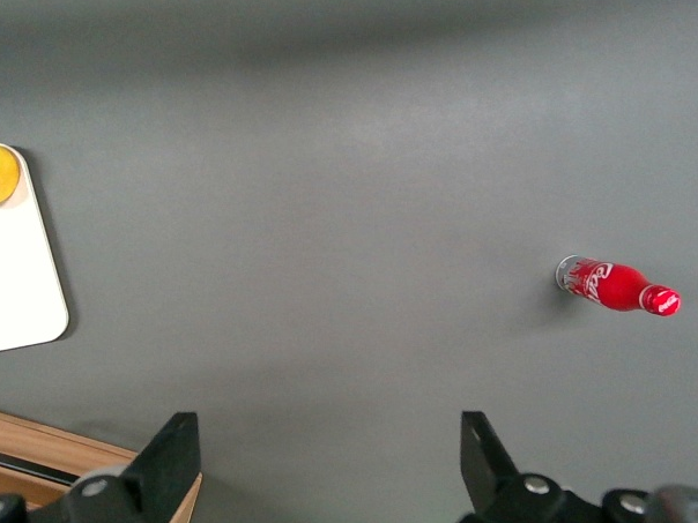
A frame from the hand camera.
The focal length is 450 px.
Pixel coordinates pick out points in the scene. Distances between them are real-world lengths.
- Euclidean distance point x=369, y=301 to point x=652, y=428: 44.4 centimetres
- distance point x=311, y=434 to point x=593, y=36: 64.8 centimetres
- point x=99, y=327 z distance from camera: 60.4 centimetres
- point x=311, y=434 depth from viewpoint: 61.9 centimetres
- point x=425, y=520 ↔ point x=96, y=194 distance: 64.2 centimetres
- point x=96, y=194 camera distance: 58.7 centimetres
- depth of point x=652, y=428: 61.9 centimetres
